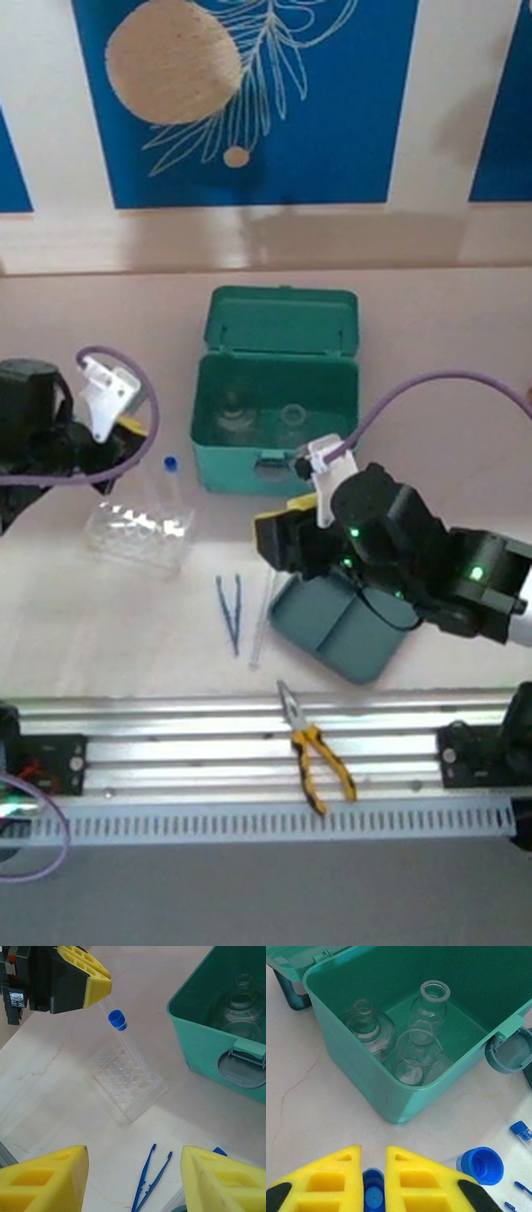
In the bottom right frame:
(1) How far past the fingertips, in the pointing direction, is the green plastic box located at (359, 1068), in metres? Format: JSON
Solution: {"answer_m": 0.13}
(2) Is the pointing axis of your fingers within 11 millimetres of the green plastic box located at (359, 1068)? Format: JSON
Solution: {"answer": false}
